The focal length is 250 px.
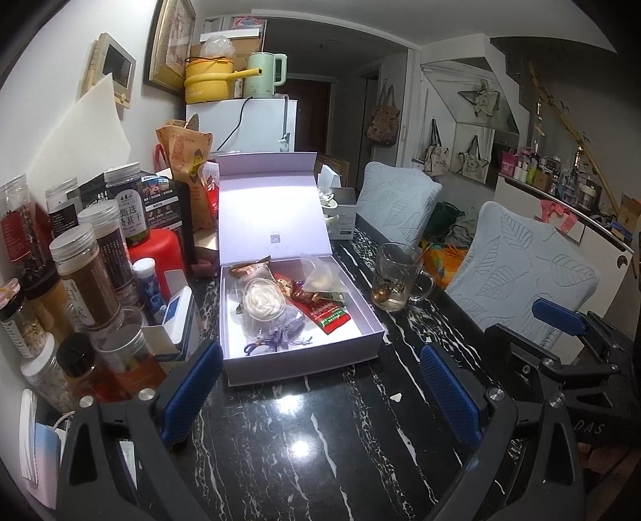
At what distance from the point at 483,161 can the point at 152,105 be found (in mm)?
2816

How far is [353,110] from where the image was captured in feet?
9.492

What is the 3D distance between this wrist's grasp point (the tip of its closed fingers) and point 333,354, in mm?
201

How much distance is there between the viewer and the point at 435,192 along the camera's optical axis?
69.7cm

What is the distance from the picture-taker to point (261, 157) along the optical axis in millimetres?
491

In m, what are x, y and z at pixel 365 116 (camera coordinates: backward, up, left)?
(-2.713, 2.024, -0.599)

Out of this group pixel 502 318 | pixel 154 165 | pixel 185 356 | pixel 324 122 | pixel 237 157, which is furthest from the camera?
pixel 324 122

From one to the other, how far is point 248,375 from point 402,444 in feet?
0.701

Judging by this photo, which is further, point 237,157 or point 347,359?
point 237,157

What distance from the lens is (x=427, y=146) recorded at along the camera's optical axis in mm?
1855

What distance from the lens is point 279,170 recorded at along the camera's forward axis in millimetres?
537

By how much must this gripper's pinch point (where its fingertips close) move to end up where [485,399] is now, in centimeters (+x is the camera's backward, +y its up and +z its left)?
(6.7, -1.0, -5.9)

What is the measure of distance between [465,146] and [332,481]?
275.4 centimetres

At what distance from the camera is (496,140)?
6.223ft

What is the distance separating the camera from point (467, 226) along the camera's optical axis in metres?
1.873

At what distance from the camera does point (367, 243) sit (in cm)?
70.0

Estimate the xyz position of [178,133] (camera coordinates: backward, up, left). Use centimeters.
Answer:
(-36.3, 26.5, 27.1)

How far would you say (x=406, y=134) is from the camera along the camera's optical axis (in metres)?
1.767

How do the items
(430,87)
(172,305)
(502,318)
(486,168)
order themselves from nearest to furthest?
(172,305) < (502,318) < (430,87) < (486,168)

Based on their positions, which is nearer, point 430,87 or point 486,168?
point 430,87

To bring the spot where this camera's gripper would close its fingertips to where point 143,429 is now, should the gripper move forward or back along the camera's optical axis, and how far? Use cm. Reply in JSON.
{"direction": "back", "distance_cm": 8.3}

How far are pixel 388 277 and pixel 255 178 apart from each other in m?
0.357

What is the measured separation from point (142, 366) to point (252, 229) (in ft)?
1.077

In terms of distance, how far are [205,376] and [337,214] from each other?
0.611 meters

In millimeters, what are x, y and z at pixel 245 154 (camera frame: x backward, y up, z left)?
(-474, 254, 159)

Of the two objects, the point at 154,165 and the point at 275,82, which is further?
the point at 275,82

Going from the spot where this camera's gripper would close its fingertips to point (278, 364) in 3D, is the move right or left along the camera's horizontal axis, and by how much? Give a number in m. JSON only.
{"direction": "left", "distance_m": 0.051}
